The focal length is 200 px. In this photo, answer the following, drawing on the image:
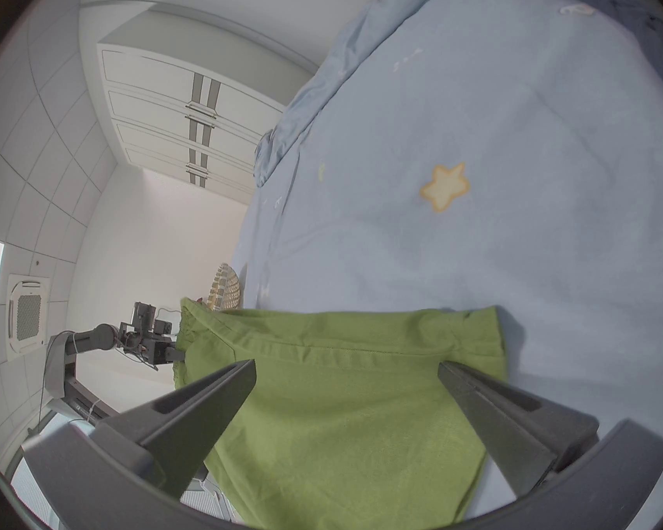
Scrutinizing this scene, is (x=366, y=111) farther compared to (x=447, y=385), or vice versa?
(x=366, y=111)

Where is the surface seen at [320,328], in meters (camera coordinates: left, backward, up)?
(0.009, -0.156, -0.050)

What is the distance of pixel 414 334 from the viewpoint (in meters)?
0.097

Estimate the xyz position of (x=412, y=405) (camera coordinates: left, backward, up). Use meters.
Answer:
(-0.040, -0.084, -0.072)

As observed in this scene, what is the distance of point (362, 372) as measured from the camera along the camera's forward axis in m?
0.114

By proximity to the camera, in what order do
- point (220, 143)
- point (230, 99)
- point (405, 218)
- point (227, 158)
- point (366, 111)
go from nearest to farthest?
1. point (405, 218)
2. point (366, 111)
3. point (230, 99)
4. point (220, 143)
5. point (227, 158)

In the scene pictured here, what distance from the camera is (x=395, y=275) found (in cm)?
12.5

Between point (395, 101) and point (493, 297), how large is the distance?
225mm

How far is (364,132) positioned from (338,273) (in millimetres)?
175

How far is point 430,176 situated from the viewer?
0.120m

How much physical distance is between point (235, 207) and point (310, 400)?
320.9cm

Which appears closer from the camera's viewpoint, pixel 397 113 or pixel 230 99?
pixel 397 113

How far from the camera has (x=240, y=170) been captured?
171.2 cm

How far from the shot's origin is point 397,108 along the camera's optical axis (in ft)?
0.568

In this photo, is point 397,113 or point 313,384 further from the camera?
point 397,113

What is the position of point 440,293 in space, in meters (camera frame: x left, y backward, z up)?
(-0.057, -0.095, -0.015)

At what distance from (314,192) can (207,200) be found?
2.976 m

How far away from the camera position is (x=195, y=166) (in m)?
1.675

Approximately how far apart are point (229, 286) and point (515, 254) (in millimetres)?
584

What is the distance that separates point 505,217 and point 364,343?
10.3 cm

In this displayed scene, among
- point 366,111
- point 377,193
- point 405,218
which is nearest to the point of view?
point 405,218

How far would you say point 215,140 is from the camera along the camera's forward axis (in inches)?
52.44

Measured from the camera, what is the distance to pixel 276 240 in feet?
1.284
